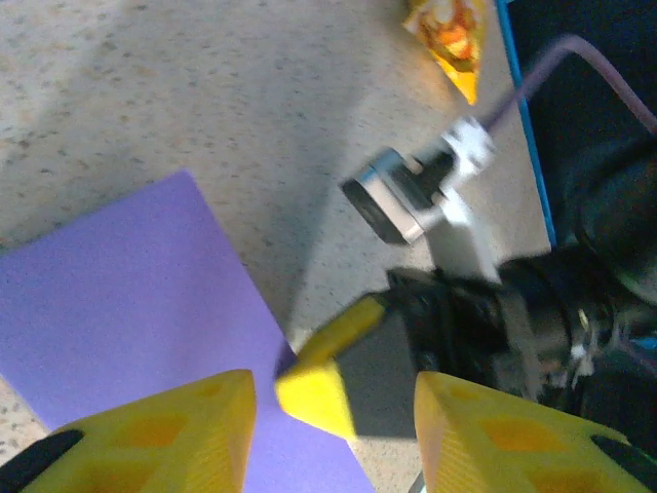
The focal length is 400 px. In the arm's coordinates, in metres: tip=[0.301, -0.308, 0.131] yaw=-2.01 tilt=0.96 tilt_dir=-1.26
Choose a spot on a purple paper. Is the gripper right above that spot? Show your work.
Purple paper: at (133, 303)
Going straight down, the gripper lands at: (160, 349)
Offset right in the image ≈ -0.011 m
Offset up in the image ≈ 0.018 m
Image right, in the arm's axes = (cos(yaw), sin(yaw)) = (cos(-2.01), sin(-2.01)) = (-0.425, -0.905)
Image up, in the arm's axes = (-sin(yaw), cos(yaw)) = (0.905, -0.425)
Move = offset right × image right + offset up × image up = -0.011 × (-0.425, -0.905) + 0.018 × (0.905, -0.425) = (0.021, 0.002) m
Goal = tip + move = (0.301, -0.308) + (0.021, 0.002) = (0.322, -0.306) m
Distance to move = √(0.021² + 0.002²) = 0.021 m
Lined up (within 0.02 m)? 0.021 ≥ 0.02, so no
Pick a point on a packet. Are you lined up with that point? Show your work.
Packet: at (448, 26)
Going straight down, the gripper lands at: (160, 349)
Offset right in the image ≈ 0.210 m
Offset up in the image ≈ 0.240 m
Image right, in the arm's axes = (cos(yaw), sin(yaw)) = (cos(-2.01), sin(-2.01)) = (-0.425, -0.905)
Image up, in the arm's axes = (-sin(yaw), cos(yaw)) = (0.905, -0.425)
Move = offset right × image right + offset up × image up = 0.210 × (-0.425, -0.905) + 0.240 × (0.905, -0.425) = (0.128, -0.292) m
Goal = tip + move = (0.301, -0.308) + (0.128, -0.292) = (0.429, -0.600) m
Distance to move = √(0.128² + (-0.292)²) = 0.319 m
Lined up (within 0.02 m)? 0.319 ≥ 0.02, so no
